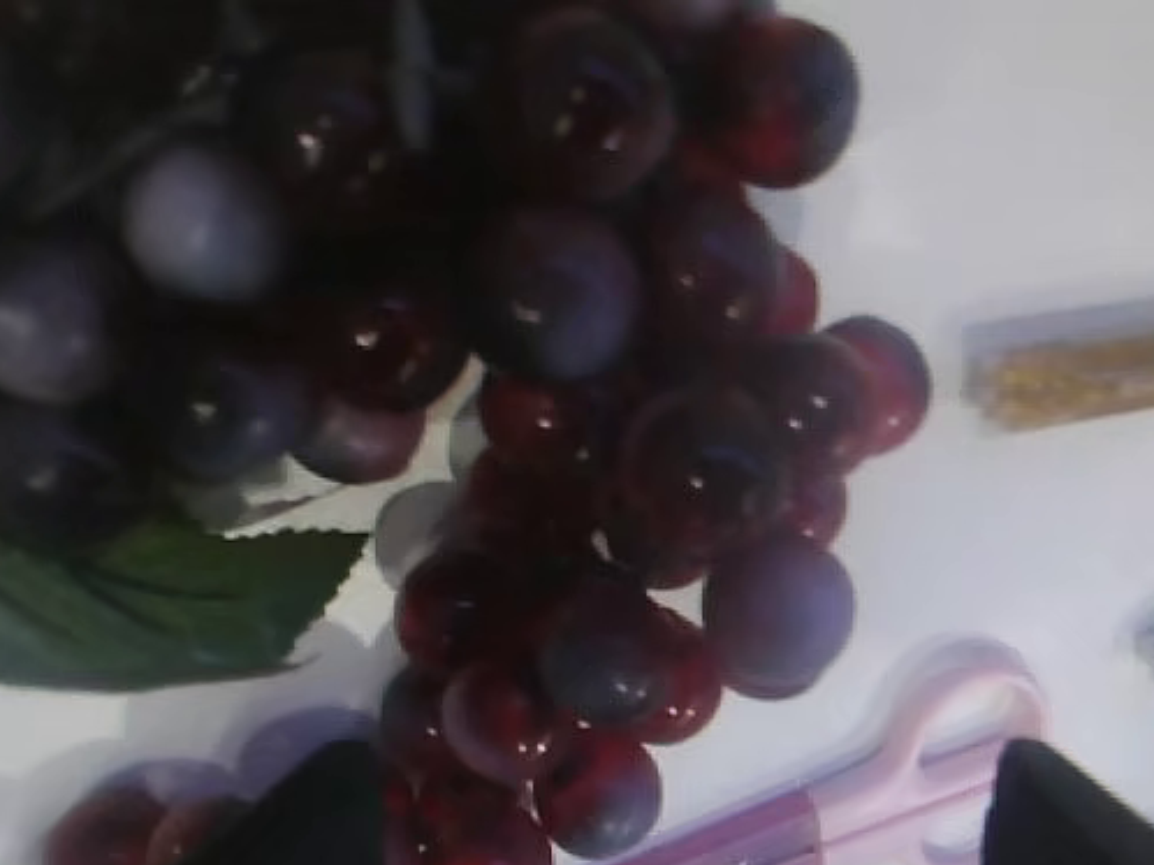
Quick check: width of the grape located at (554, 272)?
16 millimetres wide.

